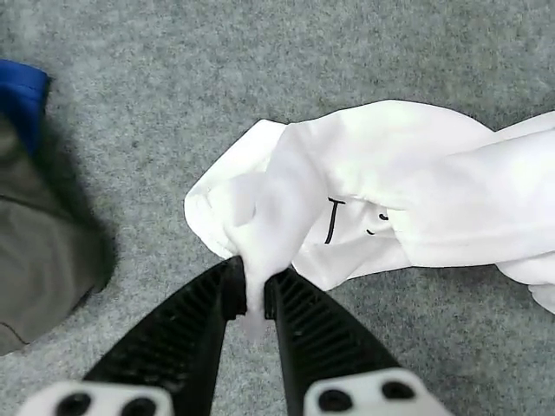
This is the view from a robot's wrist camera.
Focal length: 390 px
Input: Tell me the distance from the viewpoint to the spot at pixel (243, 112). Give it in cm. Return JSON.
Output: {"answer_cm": 24.6}
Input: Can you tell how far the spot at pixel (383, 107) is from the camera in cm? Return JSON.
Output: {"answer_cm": 20.8}
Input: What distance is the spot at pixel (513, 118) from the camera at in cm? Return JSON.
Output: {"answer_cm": 23.3}
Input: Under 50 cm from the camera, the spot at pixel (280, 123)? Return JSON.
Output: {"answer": true}
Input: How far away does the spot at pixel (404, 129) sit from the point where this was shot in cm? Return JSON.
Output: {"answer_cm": 20.4}
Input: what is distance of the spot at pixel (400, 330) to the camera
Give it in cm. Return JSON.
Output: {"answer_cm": 23.2}
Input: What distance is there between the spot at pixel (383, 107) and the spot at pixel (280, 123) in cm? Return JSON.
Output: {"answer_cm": 5.7}
